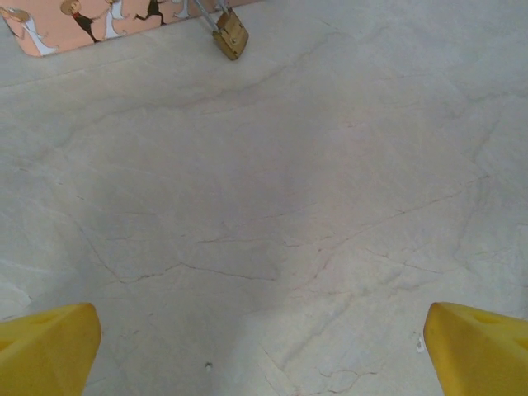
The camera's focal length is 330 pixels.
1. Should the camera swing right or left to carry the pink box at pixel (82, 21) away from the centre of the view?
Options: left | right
right
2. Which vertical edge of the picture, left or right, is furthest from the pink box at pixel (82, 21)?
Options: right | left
right
